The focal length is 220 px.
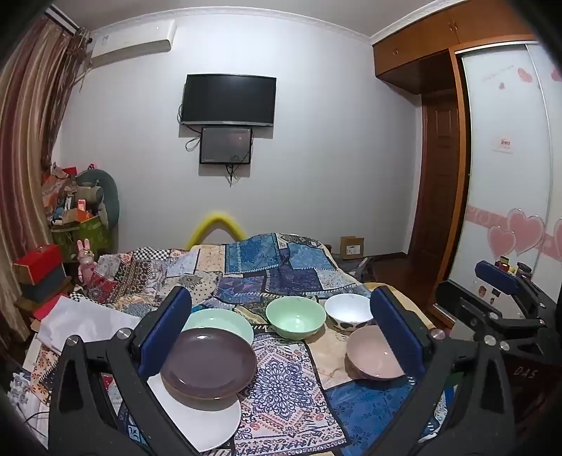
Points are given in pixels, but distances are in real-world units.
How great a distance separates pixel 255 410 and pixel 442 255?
2.248m

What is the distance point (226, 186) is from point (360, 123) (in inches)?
54.72

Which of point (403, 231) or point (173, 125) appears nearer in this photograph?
point (173, 125)

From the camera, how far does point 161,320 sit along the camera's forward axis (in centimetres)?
8.1

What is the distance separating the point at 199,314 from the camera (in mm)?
501

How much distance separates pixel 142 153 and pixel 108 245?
0.805m

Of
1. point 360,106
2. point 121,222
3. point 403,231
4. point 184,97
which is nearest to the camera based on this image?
point 184,97

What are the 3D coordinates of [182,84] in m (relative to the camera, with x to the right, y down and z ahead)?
(-0.806, -1.157, 1.341)

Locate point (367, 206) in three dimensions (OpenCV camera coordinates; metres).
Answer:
(0.875, -0.207, 2.072)

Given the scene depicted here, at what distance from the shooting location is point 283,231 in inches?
74.76

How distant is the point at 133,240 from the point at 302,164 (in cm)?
161.5

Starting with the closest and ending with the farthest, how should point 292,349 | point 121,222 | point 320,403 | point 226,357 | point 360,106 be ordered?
point 320,403 < point 226,357 < point 292,349 < point 121,222 < point 360,106

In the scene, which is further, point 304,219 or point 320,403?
point 304,219

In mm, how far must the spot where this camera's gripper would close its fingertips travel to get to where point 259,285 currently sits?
606

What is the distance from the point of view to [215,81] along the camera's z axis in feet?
4.437

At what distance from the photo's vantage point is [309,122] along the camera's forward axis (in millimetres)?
1699

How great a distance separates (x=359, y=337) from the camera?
0.411m

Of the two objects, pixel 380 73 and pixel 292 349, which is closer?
pixel 292 349

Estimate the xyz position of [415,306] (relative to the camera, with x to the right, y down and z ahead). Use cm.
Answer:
(39.1, 23.5, 51.3)

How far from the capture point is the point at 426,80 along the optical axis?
1.418m

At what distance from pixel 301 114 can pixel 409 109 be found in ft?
4.567

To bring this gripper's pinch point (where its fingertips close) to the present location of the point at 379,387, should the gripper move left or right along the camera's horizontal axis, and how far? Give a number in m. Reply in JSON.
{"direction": "right", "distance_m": 0.187}

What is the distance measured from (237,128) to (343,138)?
3.144ft

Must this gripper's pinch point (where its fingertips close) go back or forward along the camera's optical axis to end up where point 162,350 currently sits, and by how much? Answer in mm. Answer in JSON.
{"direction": "back", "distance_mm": 57}

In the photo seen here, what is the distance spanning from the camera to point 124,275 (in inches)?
33.84

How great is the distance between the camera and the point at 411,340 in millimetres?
68

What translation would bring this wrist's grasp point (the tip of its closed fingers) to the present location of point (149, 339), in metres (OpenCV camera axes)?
(-0.054, 0.012, -0.063)
